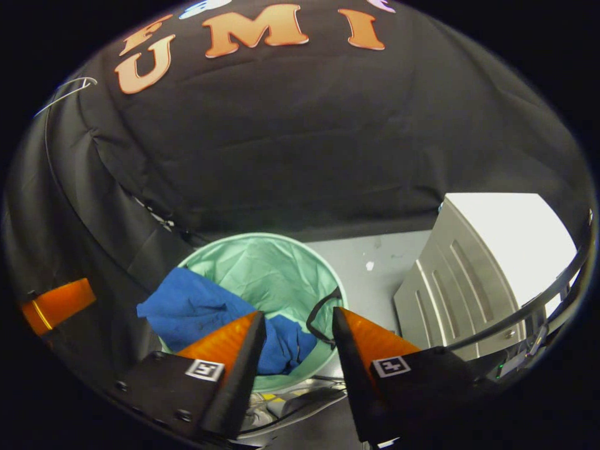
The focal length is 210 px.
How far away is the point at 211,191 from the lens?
2.976 ft

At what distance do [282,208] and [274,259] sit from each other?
0.53 meters

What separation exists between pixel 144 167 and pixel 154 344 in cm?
101.7

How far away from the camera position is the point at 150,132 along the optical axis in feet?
1.88

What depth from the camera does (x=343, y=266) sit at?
1.24 metres

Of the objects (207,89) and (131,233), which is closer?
(207,89)

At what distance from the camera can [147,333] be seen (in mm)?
687

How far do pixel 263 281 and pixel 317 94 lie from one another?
2.744 ft

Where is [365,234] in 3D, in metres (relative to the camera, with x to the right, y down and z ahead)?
(0.460, 0.075, 1.348)

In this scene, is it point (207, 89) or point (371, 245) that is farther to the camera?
point (371, 245)

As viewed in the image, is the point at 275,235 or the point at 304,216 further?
the point at 304,216

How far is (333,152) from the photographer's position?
34.22 inches

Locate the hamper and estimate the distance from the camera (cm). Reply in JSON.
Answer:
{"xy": [267, 269], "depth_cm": 62.1}

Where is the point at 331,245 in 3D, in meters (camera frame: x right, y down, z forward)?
(0.216, 0.161, 1.352)

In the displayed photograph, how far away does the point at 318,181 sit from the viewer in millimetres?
983

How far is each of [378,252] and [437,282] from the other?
805 mm

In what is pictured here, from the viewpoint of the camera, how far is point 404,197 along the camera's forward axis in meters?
1.10

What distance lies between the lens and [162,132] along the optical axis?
1.960ft

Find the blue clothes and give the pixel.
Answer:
(192, 306)
